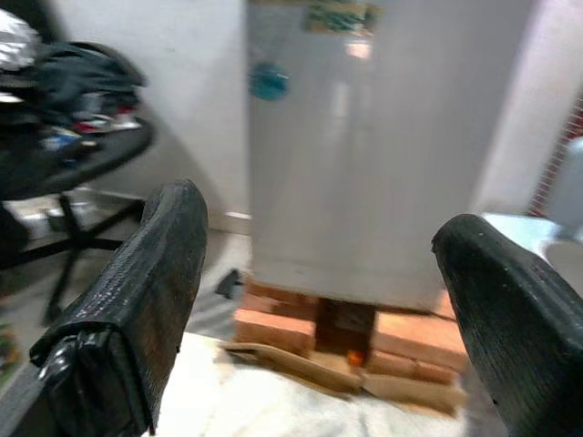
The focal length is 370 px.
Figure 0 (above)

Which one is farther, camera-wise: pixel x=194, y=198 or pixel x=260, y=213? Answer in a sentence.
I think pixel x=260, y=213.

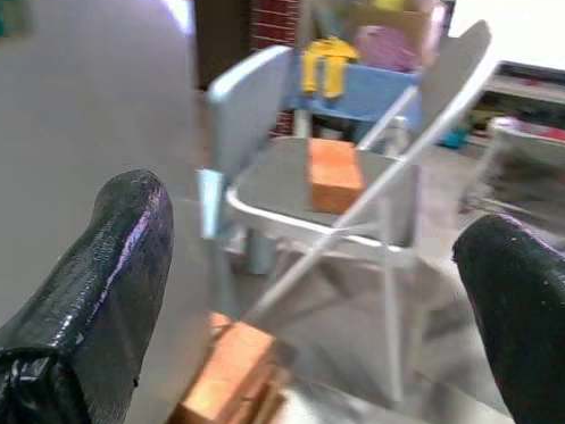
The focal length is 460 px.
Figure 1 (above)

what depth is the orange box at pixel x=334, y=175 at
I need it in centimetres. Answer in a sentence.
I'd estimate 85.9 cm.

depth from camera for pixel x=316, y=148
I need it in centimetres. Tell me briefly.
Somewhere near 93.4 cm.

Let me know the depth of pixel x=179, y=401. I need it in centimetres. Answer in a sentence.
Its depth is about 73.1 cm.

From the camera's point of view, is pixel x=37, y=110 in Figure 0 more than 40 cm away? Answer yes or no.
Yes

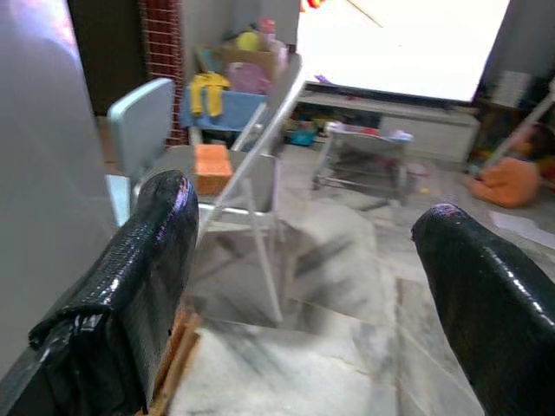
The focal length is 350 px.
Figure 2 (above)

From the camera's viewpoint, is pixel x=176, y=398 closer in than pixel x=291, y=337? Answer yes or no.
Yes

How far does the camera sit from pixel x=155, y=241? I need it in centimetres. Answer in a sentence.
It's about 7.0 cm away.

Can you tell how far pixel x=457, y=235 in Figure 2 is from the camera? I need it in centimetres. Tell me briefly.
Roughly 8.3 cm.

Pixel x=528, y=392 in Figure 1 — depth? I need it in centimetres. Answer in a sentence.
It's about 7.7 cm away.

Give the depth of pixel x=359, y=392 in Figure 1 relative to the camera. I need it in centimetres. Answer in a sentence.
It's about 96.5 cm away.

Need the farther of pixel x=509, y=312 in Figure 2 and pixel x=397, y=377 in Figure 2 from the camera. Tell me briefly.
Probably pixel x=397, y=377 in Figure 2.

